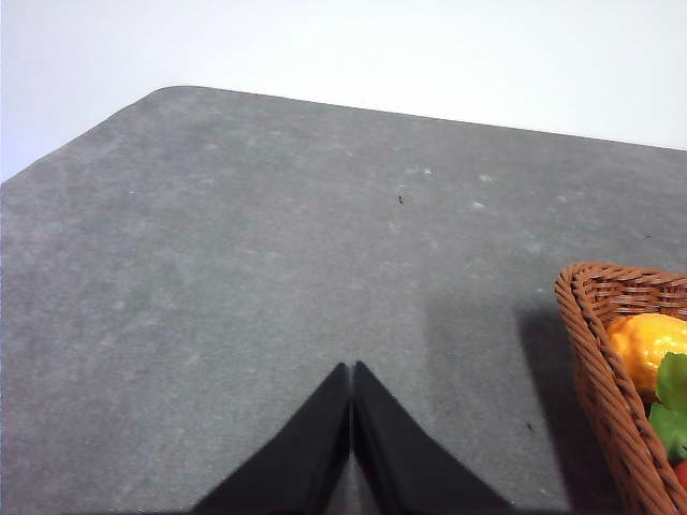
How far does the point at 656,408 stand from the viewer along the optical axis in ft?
0.709

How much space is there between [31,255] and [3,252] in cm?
2.0

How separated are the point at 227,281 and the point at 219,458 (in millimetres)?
140

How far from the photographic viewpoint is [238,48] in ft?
2.247

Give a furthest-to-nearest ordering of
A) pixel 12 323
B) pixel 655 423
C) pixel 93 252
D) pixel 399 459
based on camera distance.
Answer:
pixel 93 252
pixel 12 323
pixel 655 423
pixel 399 459

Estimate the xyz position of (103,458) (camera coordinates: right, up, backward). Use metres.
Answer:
(-0.116, -0.092, -0.223)

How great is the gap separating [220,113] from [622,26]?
536 millimetres

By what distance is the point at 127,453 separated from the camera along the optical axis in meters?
0.228

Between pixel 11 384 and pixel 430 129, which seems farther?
pixel 430 129

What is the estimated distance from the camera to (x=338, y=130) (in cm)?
64.0

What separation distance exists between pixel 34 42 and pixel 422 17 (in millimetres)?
552

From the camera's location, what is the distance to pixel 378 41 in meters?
0.667

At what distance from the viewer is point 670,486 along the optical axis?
0.547ft

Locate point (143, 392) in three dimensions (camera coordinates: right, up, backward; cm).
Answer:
(-11.2, -7.1, -25.7)

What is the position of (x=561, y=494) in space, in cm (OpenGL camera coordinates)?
(9.8, -11.4, -23.5)

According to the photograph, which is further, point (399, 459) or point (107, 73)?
point (107, 73)

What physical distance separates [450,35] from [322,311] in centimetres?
49.1

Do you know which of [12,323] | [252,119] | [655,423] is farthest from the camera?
[252,119]

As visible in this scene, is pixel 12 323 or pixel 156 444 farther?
pixel 12 323

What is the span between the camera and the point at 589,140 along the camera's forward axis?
0.717 meters

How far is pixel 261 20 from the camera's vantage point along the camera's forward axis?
2.179 ft

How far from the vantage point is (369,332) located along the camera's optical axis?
0.317 m

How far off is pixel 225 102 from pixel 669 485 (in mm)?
670
